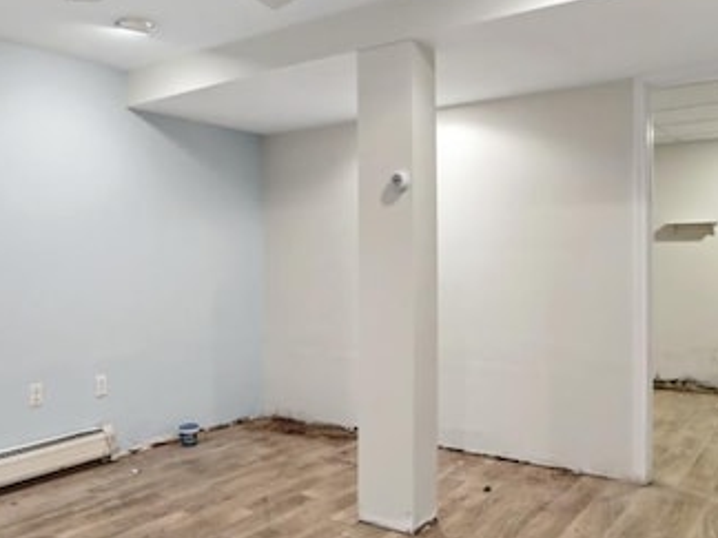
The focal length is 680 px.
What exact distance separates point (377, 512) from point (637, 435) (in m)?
1.56

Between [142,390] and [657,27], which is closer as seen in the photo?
[657,27]

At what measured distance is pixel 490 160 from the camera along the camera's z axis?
4.25 meters

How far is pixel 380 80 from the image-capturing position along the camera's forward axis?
10.0ft

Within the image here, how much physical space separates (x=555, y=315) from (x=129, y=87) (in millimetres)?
2954

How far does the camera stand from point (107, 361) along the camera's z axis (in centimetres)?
410

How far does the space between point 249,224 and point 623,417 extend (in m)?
2.86

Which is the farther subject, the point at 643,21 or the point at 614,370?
the point at 614,370

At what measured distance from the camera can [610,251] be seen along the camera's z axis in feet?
12.7

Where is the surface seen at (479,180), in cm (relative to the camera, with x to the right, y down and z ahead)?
(74, -56, 429)

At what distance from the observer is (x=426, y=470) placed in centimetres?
313

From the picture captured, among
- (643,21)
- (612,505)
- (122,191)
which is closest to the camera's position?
(643,21)

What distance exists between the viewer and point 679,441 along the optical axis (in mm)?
4642

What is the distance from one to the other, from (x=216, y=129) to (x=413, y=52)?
7.39 ft

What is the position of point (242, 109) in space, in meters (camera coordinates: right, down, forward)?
(-0.77, -1.05, 4.34)

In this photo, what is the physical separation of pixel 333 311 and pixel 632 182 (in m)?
2.17

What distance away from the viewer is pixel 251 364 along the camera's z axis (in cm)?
518

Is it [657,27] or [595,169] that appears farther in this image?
[595,169]

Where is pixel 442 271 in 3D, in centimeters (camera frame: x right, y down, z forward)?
(52, 1, 444)

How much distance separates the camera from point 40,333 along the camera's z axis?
147 inches

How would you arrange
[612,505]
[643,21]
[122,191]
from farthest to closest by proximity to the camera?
1. [122,191]
2. [612,505]
3. [643,21]

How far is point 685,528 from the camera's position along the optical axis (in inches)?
127

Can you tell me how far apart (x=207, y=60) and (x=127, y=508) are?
7.93 feet
